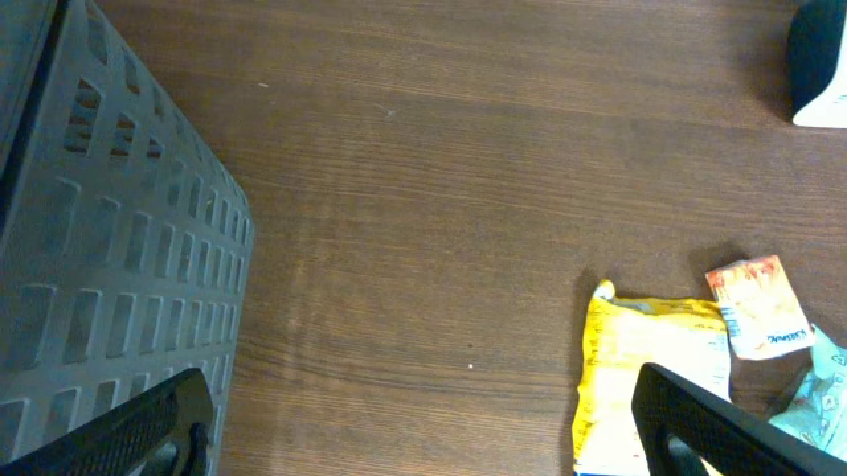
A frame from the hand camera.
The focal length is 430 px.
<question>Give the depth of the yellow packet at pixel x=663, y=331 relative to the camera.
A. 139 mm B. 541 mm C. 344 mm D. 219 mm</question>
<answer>C</answer>
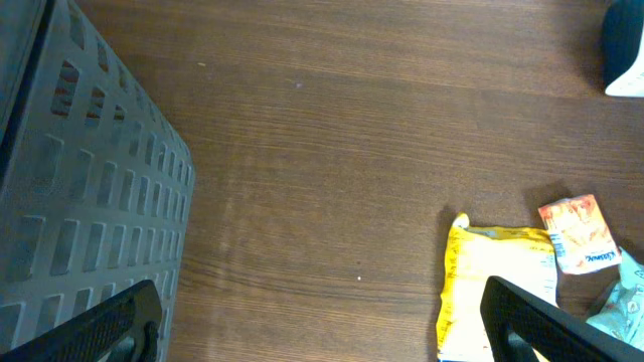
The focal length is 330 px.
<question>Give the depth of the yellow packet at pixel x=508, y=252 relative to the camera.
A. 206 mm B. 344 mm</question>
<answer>B</answer>
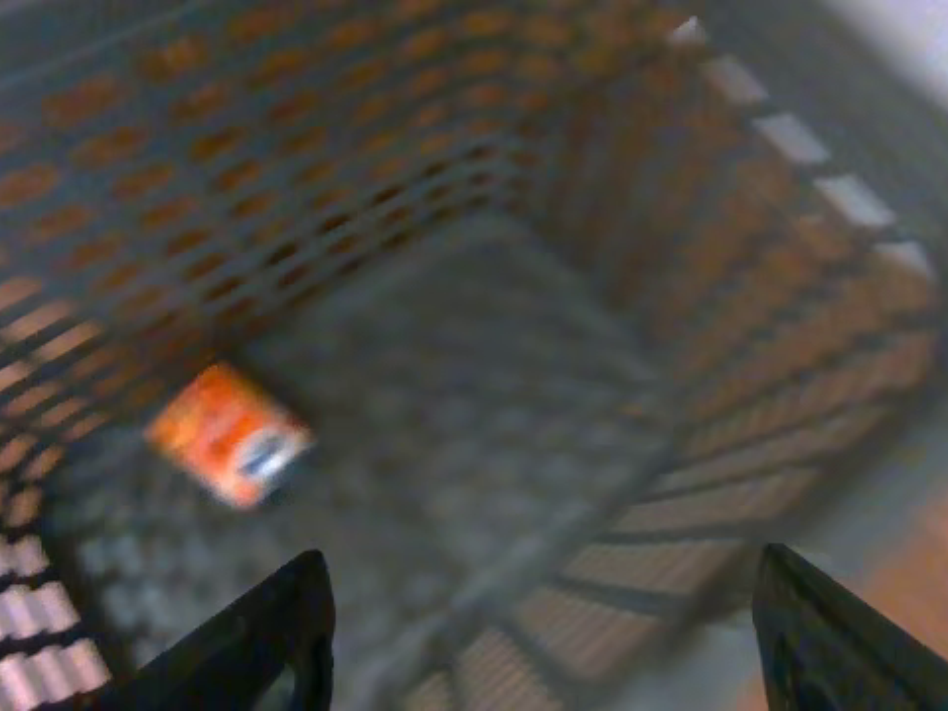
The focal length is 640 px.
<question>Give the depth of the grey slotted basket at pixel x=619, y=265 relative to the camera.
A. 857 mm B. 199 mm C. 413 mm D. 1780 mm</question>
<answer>C</answer>
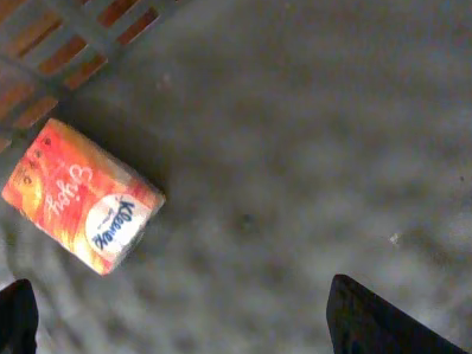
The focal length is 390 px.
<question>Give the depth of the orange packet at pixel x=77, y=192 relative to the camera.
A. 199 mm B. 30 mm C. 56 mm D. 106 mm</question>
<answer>A</answer>
